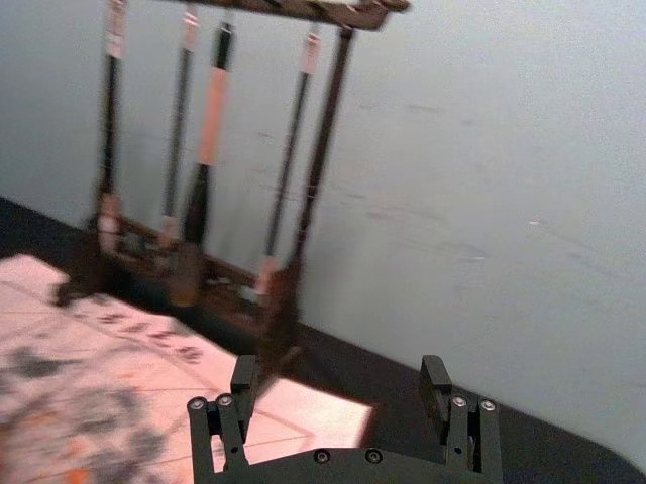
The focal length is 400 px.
nearer to lens (the surface at (61, 413) / the surface at (517, 338)) = The surface at (61, 413)
the surface at (581, 428) distance from viewpoint = 41.3 cm
the surface at (61, 413) to the surface at (79, 258) straight line = 18.8 cm
